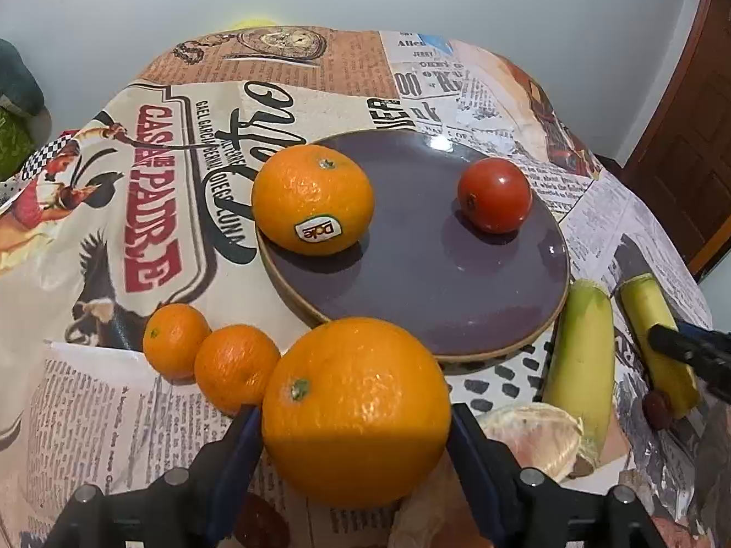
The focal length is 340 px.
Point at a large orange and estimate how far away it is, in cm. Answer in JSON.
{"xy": [356, 406], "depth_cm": 9.0}
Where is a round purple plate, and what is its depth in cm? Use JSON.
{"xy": [476, 294], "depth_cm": 17.9}
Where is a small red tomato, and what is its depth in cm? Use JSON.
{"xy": [494, 195], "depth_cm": 17.8}
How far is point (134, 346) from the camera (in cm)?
14.7
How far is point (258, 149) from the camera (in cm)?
24.9
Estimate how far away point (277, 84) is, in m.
0.31
